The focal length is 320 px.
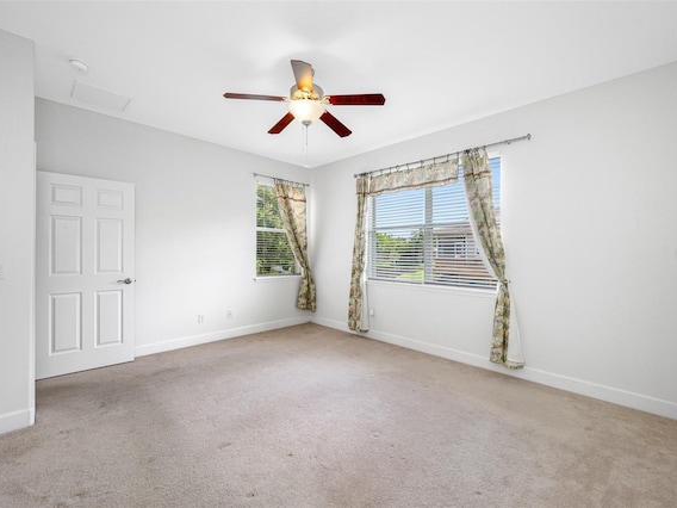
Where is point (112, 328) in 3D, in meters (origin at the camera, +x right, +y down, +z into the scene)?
(-2.53, 0.83, 3.58)

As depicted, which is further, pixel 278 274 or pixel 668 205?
pixel 278 274

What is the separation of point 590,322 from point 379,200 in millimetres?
2896

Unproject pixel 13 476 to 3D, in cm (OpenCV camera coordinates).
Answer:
(-185, 126, 181)

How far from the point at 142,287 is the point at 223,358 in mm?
1303

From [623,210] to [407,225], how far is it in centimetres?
227

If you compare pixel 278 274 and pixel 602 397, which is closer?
pixel 602 397

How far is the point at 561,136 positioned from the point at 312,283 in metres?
3.95

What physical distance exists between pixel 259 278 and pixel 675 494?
462cm

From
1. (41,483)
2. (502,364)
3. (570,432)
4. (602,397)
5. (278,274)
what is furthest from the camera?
(278,274)

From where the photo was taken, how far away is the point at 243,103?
331 centimetres

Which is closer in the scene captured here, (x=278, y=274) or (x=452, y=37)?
(x=452, y=37)

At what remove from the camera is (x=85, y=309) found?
3.40m

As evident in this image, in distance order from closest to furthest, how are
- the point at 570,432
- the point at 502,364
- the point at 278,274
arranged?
the point at 570,432 < the point at 502,364 < the point at 278,274

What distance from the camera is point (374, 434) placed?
228 cm

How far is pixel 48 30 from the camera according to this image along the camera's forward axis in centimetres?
227

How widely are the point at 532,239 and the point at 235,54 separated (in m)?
3.22

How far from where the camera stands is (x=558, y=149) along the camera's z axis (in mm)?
3127

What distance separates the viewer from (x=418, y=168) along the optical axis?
13.7ft

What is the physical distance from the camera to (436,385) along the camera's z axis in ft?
10.3

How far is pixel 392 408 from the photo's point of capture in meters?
2.67

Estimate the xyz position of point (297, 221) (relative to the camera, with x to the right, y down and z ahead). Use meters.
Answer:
(-0.70, -0.55, 5.43)

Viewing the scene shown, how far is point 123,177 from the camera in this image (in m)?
3.74
